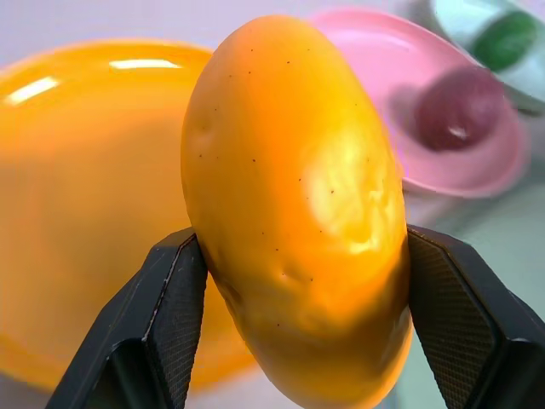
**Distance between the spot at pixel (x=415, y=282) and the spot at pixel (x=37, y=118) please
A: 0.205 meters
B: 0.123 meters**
A: 0.205 meters

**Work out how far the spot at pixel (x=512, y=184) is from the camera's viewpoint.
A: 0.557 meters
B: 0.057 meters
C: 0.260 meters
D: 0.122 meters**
C: 0.260 meters

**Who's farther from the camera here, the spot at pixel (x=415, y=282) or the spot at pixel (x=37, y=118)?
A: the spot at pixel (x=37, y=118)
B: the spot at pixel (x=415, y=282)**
A: the spot at pixel (x=37, y=118)

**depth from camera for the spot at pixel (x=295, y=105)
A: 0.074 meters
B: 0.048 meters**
A: 0.074 meters

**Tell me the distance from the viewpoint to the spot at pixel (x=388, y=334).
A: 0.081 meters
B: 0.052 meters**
A: 0.081 meters

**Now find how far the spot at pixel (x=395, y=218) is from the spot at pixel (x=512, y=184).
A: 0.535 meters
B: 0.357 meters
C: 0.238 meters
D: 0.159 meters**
C: 0.238 meters

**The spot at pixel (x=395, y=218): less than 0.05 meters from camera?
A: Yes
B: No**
B: No

